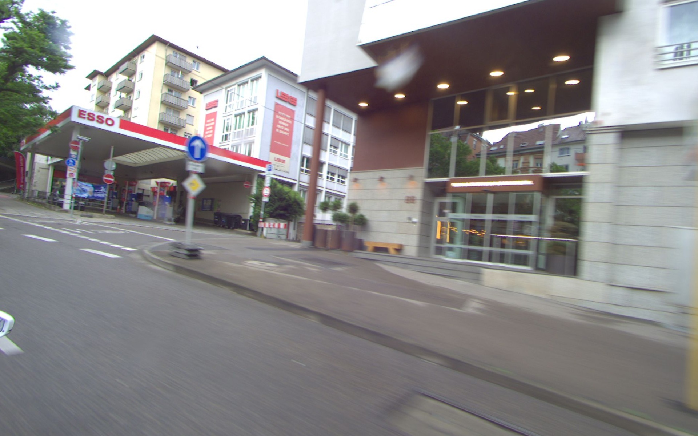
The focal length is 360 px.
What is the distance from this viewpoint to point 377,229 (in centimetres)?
1613

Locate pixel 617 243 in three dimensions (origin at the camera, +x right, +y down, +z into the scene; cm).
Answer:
(664, 38, 893)

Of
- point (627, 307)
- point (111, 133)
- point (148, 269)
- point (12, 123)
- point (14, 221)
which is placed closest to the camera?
point (148, 269)

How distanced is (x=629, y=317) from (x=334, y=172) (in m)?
37.3

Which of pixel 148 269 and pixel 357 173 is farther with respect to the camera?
pixel 357 173

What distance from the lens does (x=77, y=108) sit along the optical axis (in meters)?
21.6

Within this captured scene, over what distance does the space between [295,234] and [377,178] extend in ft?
79.1

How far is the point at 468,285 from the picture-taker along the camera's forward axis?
9.93 metres

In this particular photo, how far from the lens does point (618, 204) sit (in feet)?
29.4

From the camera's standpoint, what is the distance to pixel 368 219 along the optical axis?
16.5 metres

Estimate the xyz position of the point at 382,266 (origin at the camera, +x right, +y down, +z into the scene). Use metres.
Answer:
(1.03, 1.20, 11.66)

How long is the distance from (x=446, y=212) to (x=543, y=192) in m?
4.10

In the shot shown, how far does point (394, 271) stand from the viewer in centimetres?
1091

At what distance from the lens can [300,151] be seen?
3935 centimetres

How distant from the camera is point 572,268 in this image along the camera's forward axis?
9.47 m

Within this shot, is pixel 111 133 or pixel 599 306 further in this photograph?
pixel 111 133

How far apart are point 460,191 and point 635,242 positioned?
5664 millimetres

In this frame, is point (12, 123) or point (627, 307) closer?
point (627, 307)

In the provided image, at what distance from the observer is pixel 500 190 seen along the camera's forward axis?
12411 mm

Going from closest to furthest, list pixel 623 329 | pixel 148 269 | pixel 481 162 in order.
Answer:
pixel 623 329, pixel 148 269, pixel 481 162

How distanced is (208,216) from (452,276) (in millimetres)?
34999

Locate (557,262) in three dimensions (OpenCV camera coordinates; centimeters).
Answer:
(557, 90, 965)

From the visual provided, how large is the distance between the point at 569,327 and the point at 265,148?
110ft
